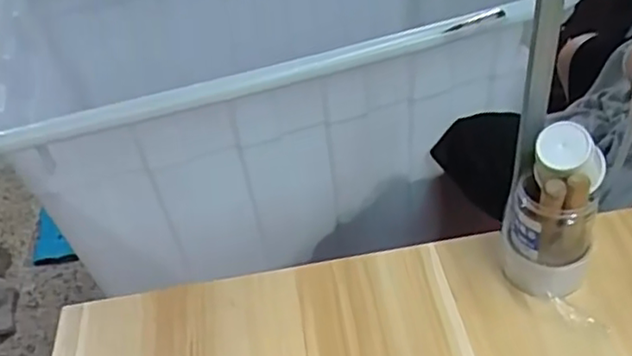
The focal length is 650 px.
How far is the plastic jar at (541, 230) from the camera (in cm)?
62.7
